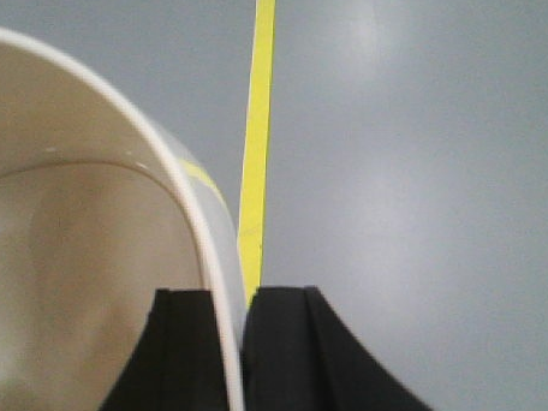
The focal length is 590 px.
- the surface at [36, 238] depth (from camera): 0.21 meters.
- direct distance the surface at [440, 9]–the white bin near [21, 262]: 1.73 meters.
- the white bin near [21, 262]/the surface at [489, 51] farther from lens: The surface at [489, 51].
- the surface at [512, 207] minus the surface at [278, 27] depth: -0.35 meters.
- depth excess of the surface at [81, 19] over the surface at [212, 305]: 1.55 meters.
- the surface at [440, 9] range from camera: 1.74 meters.
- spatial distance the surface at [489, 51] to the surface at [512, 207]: 0.53 meters.
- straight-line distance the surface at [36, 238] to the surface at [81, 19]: 1.61 meters.
